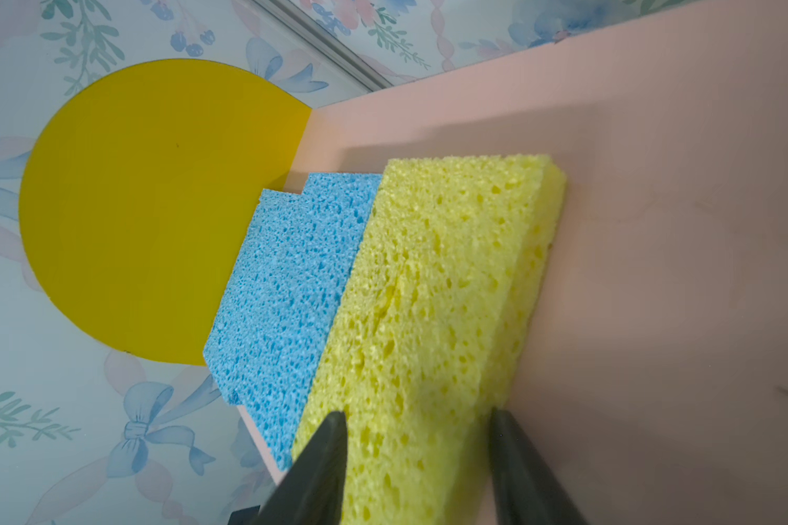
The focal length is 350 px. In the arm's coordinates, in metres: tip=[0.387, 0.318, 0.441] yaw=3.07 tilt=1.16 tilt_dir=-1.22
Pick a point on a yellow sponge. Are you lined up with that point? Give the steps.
Yellow sponge: pixel (431, 296)
Spot straight below the gripper: (428, 431)
Gap right in the picture: about 0.004 m
Gap up in the picture: about 0.035 m
Picture right, in the arm's axes = (cos(yaw), sin(yaw)) = (cos(3.07), sin(3.07)) = (-0.997, 0.072)
Picture up, in the arm's axes = (-sin(yaw), cos(yaw)) = (-0.072, -0.997)
Move = gap right * picture right + gap up * picture up = 0.004 * (-0.997, 0.072) + 0.035 * (-0.072, -0.997) = (-0.007, -0.035) m
New position = tip + move = (0.387, 0.318) + (-0.007, -0.035) = (0.380, 0.283) m
Distance to move = sqrt((-0.007)^2 + (-0.035)^2) = 0.036 m
Lined up (within 0.02 m)? 0.036 >= 0.02, so no
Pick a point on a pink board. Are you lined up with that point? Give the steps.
Pink board: pixel (704, 241)
Spot straight below the gripper: (428, 431)
Gap right in the picture: about 0.074 m
Gap up in the picture: about 0.033 m
Picture right, in the arm's axes = (cos(yaw), sin(yaw)) = (cos(3.07), sin(3.07)) = (-0.997, 0.072)
Picture up, in the arm's axes = (-sin(yaw), cos(yaw)) = (-0.072, -0.997)
Move = gap right * picture right + gap up * picture up = 0.074 * (-0.997, 0.072) + 0.033 * (-0.072, -0.997) = (-0.076, -0.028) m
New position = tip + move = (0.387, 0.318) + (-0.076, -0.028) = (0.311, 0.290) m
Distance to move = sqrt((-0.076)^2 + (-0.028)^2) = 0.081 m
Lined up (within 0.02 m)? 0.081 >= 0.02, so no
